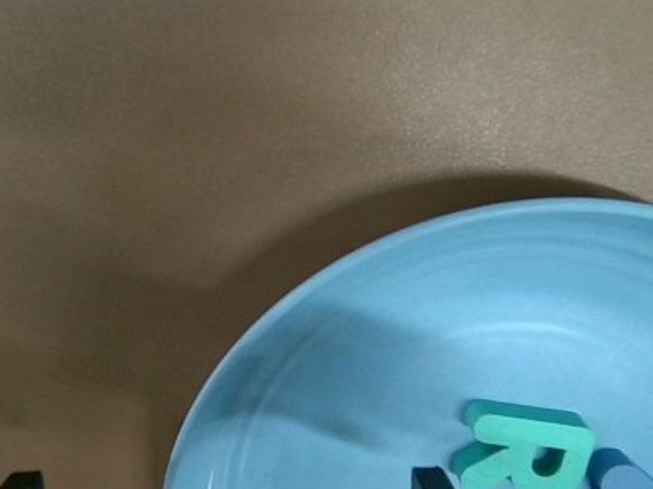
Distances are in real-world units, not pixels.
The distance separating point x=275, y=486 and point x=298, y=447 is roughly 1.4 cm.
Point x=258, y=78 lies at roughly 15.7 cm from the camera.
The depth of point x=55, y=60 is 15.3 cm.
